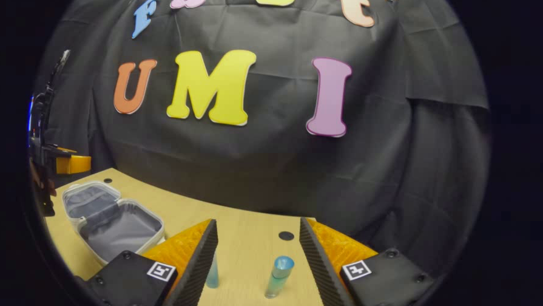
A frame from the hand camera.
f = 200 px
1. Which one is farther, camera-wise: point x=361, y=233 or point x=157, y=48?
point x=361, y=233
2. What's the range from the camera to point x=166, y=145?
about 0.738 meters
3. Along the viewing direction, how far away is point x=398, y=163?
about 0.807 meters
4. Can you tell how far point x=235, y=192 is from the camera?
about 0.767 meters
